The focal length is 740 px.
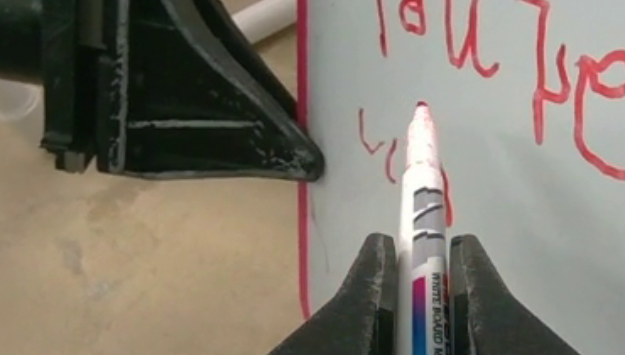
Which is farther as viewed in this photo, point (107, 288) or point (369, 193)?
point (107, 288)

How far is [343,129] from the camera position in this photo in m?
0.289

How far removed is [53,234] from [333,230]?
28.0 centimetres

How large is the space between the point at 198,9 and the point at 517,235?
0.164m

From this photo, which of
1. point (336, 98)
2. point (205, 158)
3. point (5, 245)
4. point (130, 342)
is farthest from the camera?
point (5, 245)

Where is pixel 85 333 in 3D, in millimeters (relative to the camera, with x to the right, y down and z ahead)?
(-135, 95, 476)

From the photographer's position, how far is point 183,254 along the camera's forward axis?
1.574 feet

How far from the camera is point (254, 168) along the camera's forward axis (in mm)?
312

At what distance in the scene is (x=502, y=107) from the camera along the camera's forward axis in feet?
0.682

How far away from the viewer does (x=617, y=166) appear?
0.178 meters

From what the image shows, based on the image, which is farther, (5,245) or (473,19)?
(5,245)

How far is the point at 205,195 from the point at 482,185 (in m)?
0.301

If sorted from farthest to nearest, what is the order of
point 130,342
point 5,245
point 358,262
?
point 5,245
point 130,342
point 358,262

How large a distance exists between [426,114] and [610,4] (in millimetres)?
52

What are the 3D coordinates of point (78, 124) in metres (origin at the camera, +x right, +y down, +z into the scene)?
(-0.085, -0.020, 0.288)

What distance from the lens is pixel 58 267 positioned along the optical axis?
0.517 m

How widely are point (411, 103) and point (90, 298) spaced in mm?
314

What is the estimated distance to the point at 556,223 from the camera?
0.203 m

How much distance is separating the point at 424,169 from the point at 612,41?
57 mm

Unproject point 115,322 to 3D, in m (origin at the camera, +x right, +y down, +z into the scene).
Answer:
(-0.116, 0.087, 0.471)

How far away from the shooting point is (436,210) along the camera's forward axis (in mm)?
151

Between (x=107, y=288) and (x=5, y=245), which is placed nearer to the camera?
(x=107, y=288)

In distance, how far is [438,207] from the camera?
0.498 ft
